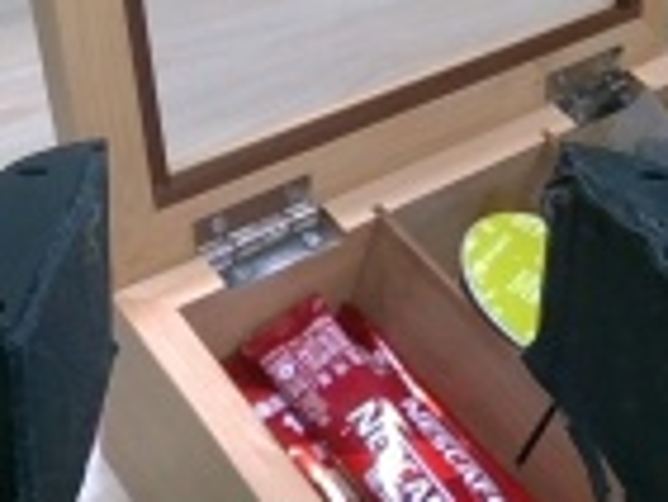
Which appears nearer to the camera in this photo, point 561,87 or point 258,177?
point 258,177

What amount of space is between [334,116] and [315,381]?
73 millimetres

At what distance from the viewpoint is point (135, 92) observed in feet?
0.776

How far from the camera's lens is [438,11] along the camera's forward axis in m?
0.304

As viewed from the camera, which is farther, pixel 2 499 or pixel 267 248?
pixel 267 248

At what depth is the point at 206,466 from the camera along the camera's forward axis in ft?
0.792

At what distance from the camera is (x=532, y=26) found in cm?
33.2

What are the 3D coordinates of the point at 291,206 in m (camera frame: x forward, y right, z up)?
(0.281, -0.012, 0.013)

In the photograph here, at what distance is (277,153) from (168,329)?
57 mm

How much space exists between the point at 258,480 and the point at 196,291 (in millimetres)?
54

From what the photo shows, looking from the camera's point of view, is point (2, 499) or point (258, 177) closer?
point (2, 499)

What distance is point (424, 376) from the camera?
29.5 cm

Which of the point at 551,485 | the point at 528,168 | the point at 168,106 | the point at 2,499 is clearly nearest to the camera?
the point at 2,499

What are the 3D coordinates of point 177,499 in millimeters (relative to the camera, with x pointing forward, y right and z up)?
(265, -40, -63)

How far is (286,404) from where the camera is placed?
27.2 cm

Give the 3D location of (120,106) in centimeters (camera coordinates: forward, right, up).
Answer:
(23.5, -5.0, 3.4)

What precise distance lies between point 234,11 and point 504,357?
4.36 inches

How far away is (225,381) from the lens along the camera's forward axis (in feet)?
0.791

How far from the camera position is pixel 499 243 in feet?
0.934

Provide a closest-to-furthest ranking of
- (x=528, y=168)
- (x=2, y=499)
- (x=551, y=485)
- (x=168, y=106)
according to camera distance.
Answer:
(x=2, y=499) < (x=168, y=106) < (x=551, y=485) < (x=528, y=168)

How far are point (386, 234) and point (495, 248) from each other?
0.097ft

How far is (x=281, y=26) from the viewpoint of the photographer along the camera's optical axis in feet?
0.875

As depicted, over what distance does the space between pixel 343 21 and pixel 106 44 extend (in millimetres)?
78
